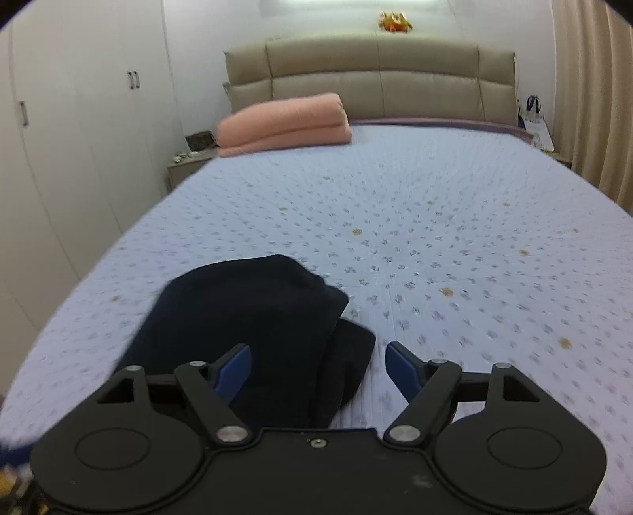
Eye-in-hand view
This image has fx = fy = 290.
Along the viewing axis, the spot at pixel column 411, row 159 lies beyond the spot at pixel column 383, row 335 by 0.64 meters.
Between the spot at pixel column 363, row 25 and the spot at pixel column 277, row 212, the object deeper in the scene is the spot at pixel column 363, row 25.
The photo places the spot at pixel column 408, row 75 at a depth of 1.49 meters.
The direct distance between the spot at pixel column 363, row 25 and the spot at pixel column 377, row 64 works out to 0.40 meters.
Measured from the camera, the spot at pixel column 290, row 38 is 1.44 meters away.
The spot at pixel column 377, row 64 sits 1.48 meters from the camera.
